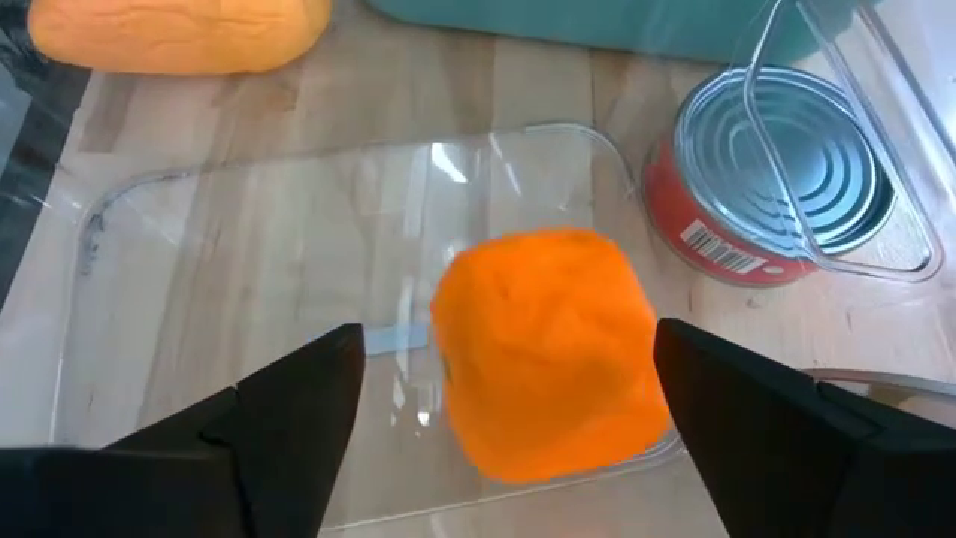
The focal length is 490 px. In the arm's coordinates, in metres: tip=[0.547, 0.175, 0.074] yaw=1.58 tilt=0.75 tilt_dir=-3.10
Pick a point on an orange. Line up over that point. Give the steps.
Orange: at (551, 351)
Where the gripper would land: (518, 367)
Error right in the picture ≈ 0.009 m
Error up in the picture ≈ 0.004 m
Picture right, in the arm's axes = (cos(yaw), sin(yaw)) = (cos(1.58), sin(1.58)) = (-0.009, 1.000)
Picture up, in the arm's axes = (-sin(yaw), cos(yaw)) = (-1.000, -0.009)
Move = error right × picture right + error up × picture up = 0.009 × (-0.009, 1.000) + 0.004 × (-1.000, -0.009) = (-0.004, 0.009) m
Goal = tip + move = (0.547, 0.175) + (-0.004, 0.009) = (0.543, 0.184) m
Distance to move = √((-0.004)² + 0.009²) = 0.010 m
Lined up before the move (within 0.02 m)? 0.010 < 0.02, so yes
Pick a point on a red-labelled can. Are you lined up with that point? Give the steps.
Red-labelled can: at (717, 165)
Where the gripper would land: (518, 367)
Error right in the picture ≈ 0.084 m
Error up in the picture ≈ 0.085 m
Picture right, in the arm's axes = (cos(yaw), sin(yaw)) = (cos(1.58), sin(1.58)) = (-0.009, 1.000)
Picture up, in the arm's axes = (-sin(yaw), cos(yaw)) = (-1.000, -0.009)
Move = error right × picture right + error up × picture up = 0.084 × (-0.009, 1.000) + 0.085 × (-1.000, -0.009) = (-0.086, 0.083) m
Goal = tip + move = (0.547, 0.175) + (-0.086, 0.083) = (0.461, 0.258) m
Distance to move = √((-0.086)² + 0.083²) = 0.120 m
Lined up (within 0.02 m)? 0.120 ≥ 0.02, so no
